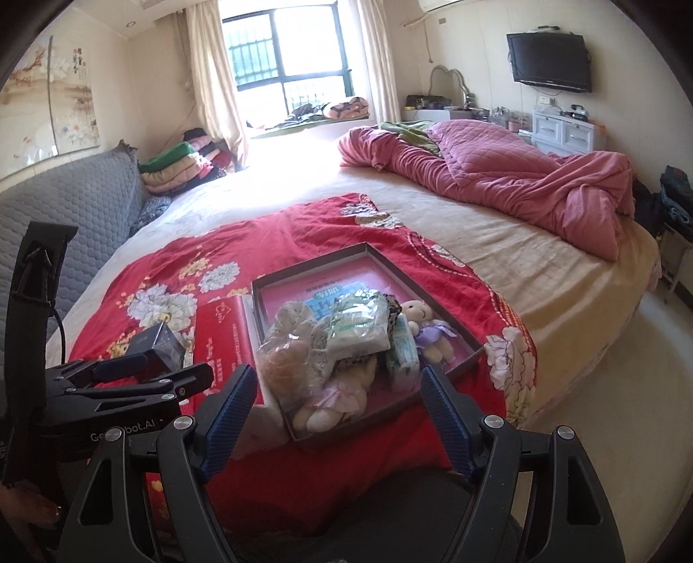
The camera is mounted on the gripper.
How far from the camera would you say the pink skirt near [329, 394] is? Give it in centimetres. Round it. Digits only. 24
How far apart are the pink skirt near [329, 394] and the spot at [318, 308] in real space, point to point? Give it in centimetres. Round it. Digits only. 19
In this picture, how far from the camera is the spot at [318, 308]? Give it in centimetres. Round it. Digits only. 41
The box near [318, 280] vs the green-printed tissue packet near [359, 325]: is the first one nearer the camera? No.
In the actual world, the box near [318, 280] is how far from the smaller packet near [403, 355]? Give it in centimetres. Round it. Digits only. 25
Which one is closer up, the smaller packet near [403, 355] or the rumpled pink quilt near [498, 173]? smaller packet
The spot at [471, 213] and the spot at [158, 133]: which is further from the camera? spot at [158, 133]
